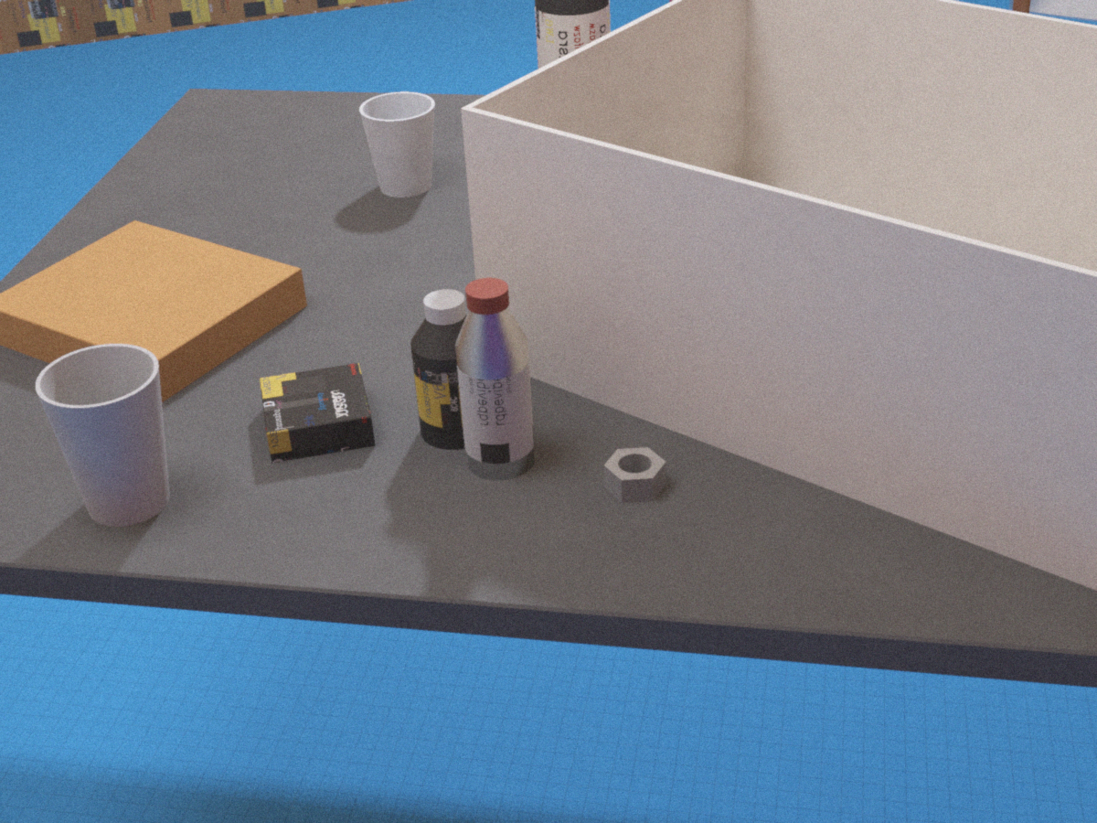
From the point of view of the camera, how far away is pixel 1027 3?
2506mm

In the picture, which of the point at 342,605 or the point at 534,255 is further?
the point at 534,255

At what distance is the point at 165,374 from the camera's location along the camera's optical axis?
1.23 m

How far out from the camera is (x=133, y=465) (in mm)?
1067

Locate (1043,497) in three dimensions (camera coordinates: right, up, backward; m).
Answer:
(0.318, -0.055, -0.979)

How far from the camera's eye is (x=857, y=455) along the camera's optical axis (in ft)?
3.48

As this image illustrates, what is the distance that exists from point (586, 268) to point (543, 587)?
25.8cm

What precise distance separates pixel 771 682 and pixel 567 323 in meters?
0.94

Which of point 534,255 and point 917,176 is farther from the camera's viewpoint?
point 917,176

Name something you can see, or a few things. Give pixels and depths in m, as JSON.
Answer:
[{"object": "bottle", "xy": [495, 385], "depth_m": 1.075}, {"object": "box", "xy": [152, 302], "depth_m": 1.296}]

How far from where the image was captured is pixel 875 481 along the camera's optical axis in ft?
3.48

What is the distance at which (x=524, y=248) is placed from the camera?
1173mm

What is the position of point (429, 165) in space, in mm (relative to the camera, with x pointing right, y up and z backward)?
(-120, 246, -1531)

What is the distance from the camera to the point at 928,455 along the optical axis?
1021 mm

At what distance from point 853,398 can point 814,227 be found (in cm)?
12.5

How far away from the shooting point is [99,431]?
1039mm

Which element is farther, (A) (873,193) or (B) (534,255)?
(A) (873,193)

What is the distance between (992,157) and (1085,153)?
0.08 metres
